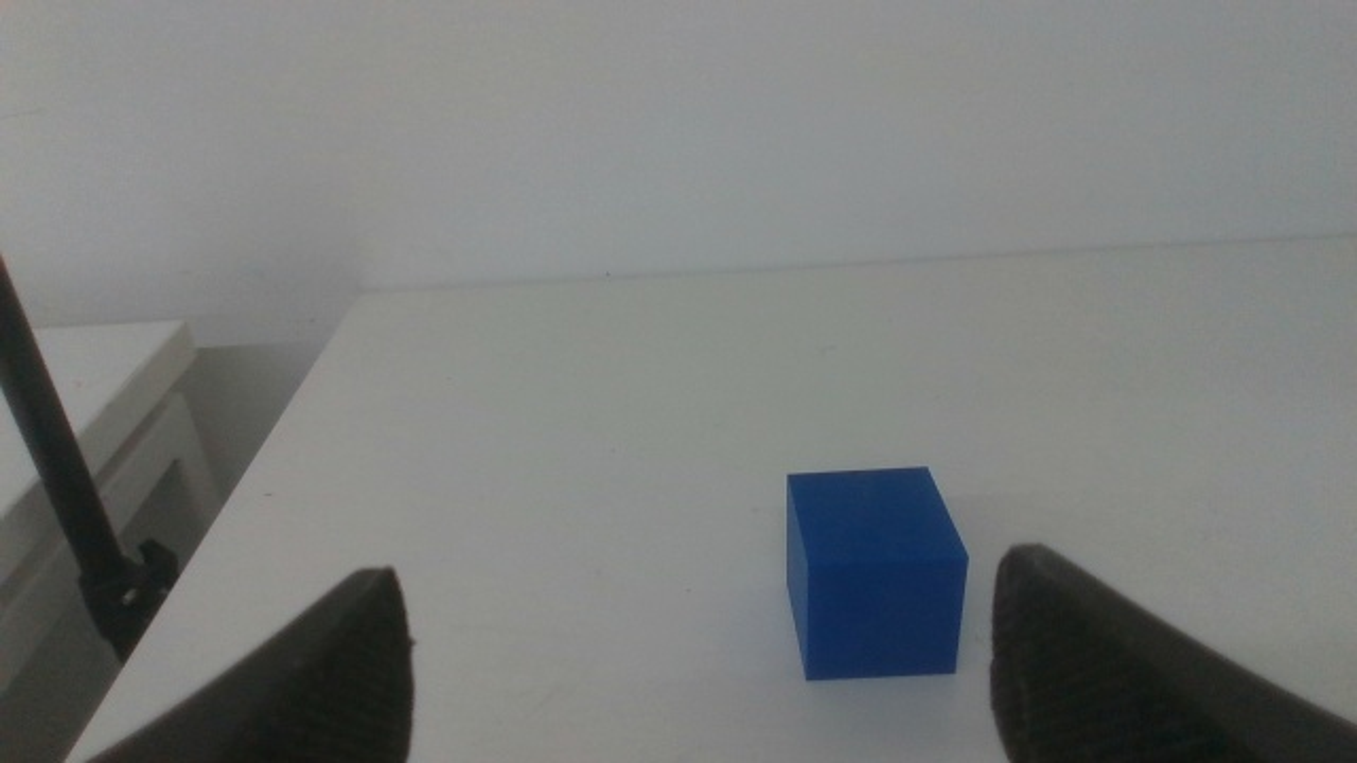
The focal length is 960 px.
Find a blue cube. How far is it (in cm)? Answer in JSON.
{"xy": [874, 573], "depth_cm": 29.5}
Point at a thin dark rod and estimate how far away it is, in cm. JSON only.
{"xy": [51, 458], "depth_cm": 40.0}
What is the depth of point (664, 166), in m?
0.596
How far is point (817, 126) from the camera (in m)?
0.587
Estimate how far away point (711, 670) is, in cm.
32.9
